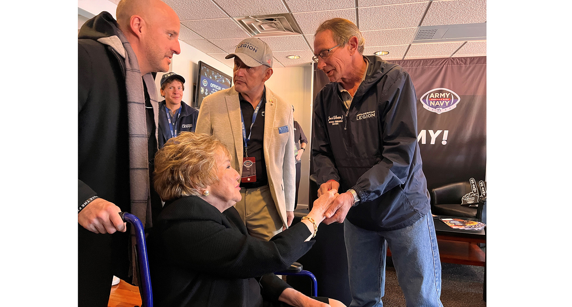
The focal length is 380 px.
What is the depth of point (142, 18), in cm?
134.9
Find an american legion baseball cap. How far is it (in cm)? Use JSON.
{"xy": [253, 52], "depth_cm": 201.6}
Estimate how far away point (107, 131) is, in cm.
123.4
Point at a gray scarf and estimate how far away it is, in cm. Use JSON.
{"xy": [136, 135], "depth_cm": 130.4}
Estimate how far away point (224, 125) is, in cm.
201.1
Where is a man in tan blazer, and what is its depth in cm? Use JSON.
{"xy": [255, 140], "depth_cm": 204.1}
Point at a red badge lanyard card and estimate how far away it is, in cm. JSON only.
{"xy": [247, 159], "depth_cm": 200.0}
